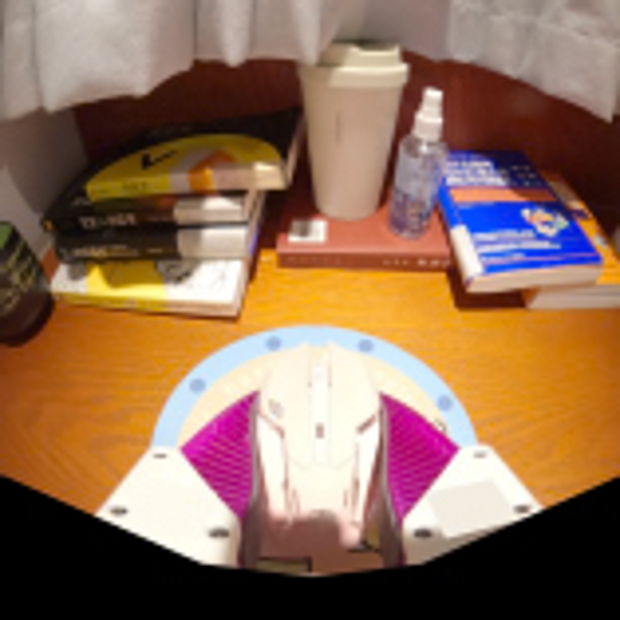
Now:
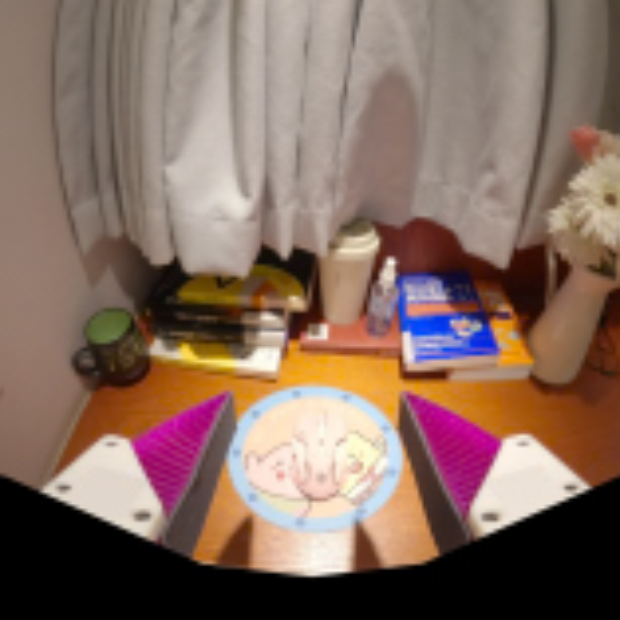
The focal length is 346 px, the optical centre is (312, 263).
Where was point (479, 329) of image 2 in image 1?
[566, 226]
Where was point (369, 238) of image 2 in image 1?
[390, 57]
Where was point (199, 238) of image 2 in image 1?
[66, 35]
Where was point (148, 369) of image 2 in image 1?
[47, 314]
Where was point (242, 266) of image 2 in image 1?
[136, 65]
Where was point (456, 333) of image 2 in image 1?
[535, 230]
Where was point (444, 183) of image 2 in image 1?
[491, 11]
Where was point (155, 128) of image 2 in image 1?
out of view
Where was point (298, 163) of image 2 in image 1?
out of view
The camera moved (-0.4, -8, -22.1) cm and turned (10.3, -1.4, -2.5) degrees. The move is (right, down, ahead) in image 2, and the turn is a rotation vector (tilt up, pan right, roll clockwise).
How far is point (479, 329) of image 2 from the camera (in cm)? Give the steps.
In image 1: (566, 226)
Lens distortion: too large to triangulate
Estimated depth ~ 48.5 cm
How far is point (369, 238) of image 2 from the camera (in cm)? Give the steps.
In image 1: (390, 57)
Lens distortion: too large to triangulate
Estimated depth ~ 47.0 cm
